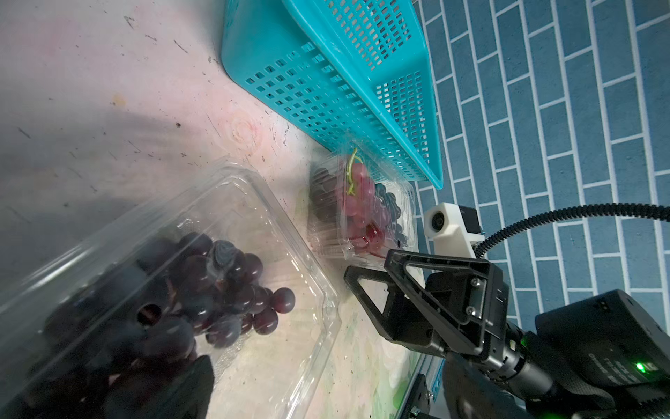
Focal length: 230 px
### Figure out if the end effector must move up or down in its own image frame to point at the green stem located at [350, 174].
up

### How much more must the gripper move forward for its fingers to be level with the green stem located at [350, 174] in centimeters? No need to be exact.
17 cm

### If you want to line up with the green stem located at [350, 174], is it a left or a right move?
right

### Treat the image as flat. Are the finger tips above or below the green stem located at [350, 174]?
below

